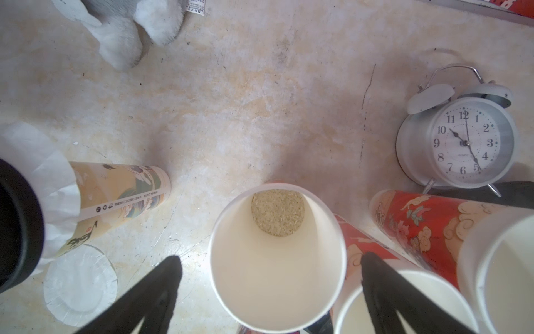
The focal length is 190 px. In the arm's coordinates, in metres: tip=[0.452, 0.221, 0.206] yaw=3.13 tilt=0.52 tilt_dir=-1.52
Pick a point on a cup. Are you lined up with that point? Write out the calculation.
Cup: pixel (349, 313)
Where the gripper would land: (273, 214)
Offset right in the image ≈ 0.050 m
Offset up in the image ≈ -0.036 m
Image right, in the arm's axes = (cos(yaw), sin(yaw)) = (cos(3.13), sin(3.13)) = (-1.000, 0.012)
Image up, in the arm's axes = (-sin(yaw), cos(yaw)) = (-0.012, -1.000)
Move = offset right × image right + offset up × image up = 0.050 × (-1.000, 0.012) + (-0.036) × (-0.012, -1.000) = (-0.050, 0.037) m
Target = tip + move = (0.452, 0.221) + (-0.050, 0.037) = (0.402, 0.258) m
Distance to move = √((-0.050)² + 0.037²) = 0.062 m
Lined up (within 0.02 m)? 0.062 ≥ 0.02, so no
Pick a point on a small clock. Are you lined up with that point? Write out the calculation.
Small clock: pixel (457, 138)
Where the gripper would land: (273, 214)
Offset right in the image ≈ 0.223 m
Offset up in the image ≈ 0.089 m
Image right, in the arm's axes = (cos(yaw), sin(yaw)) = (cos(3.13), sin(3.13)) = (-1.000, 0.012)
Image up, in the arm's axes = (-sin(yaw), cos(yaw)) = (-0.012, -1.000)
Move = offset right × image right + offset up × image up = 0.223 × (-1.000, 0.012) + 0.089 × (-0.012, -1.000) = (-0.224, -0.086) m
Target = tip + move = (0.452, 0.221) + (-0.224, -0.086) = (0.228, 0.135) m
Distance to move = √((-0.224)² + (-0.086)²) = 0.240 m
Lined up (within 0.02 m)? 0.240 ≥ 0.02, so no
